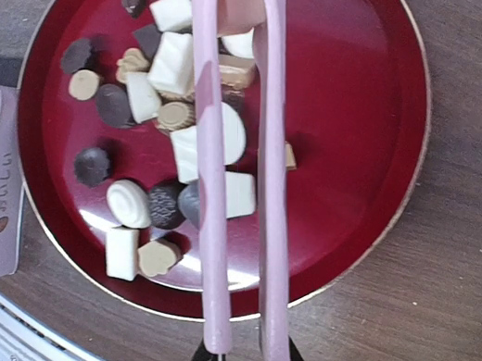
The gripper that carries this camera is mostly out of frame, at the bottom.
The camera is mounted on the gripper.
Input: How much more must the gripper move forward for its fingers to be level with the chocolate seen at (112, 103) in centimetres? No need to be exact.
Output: 14
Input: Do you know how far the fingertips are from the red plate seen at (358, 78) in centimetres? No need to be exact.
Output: 17
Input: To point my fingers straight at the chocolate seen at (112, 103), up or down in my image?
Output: up
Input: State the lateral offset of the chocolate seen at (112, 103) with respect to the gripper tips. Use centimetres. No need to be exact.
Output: 9 left
